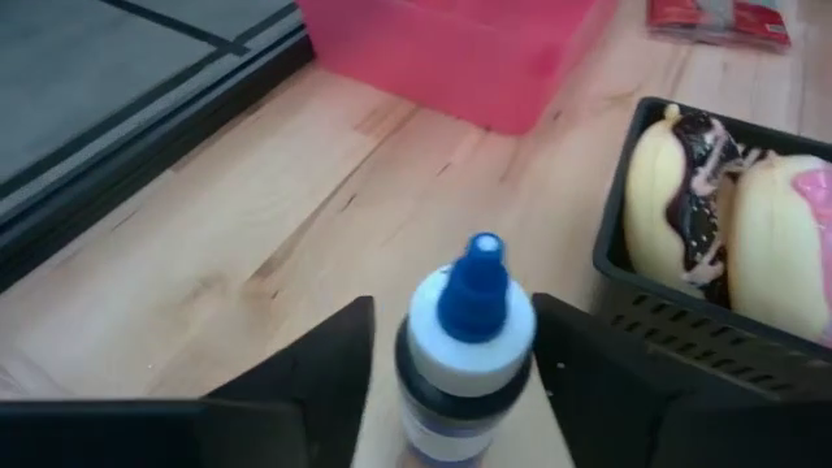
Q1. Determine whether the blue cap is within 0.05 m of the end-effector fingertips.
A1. Yes

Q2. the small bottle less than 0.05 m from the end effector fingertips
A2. Yes

